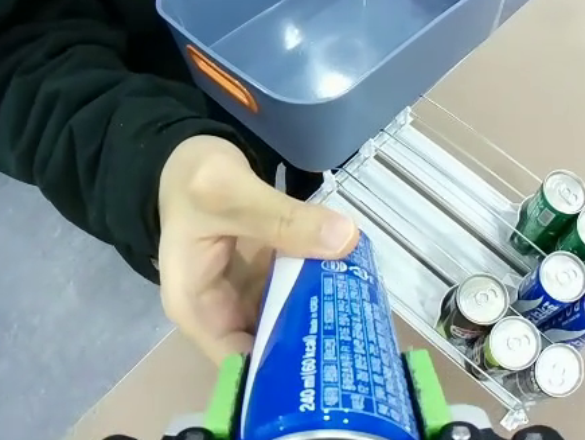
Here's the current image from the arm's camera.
<question>What distance is the spot at pixel [133, 358] from the camera at?</question>
<answer>1471 mm</answer>
<question>What distance is the spot at pixel [504, 156] from the camera at?</question>
<answer>622 mm</answer>
<question>What distance is the blue printed can at [327, 370] from the camera at?</question>
<answer>113 mm</answer>
<question>What distance is the spot at pixel [461, 392] from the camera at?</question>
<answer>507 mm</answer>
<question>What distance is the spot at pixel [517, 264] from the camera at?</question>
<answer>555 mm</answer>
<question>What distance is the spot at pixel [389, 214] from the camera at?</question>
<answer>602 mm</answer>
